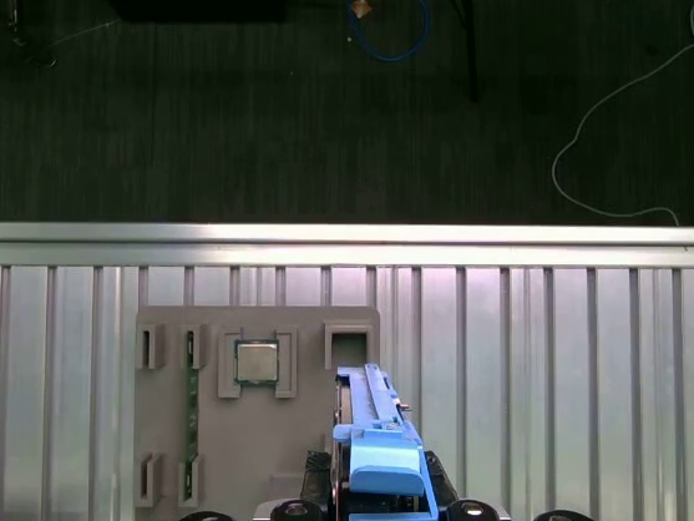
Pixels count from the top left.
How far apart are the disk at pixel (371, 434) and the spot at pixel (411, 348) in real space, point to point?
30.7 cm
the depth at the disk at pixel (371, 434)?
12.9 cm
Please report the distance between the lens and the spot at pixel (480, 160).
126.5 cm
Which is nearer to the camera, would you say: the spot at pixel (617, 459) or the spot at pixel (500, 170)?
the spot at pixel (617, 459)
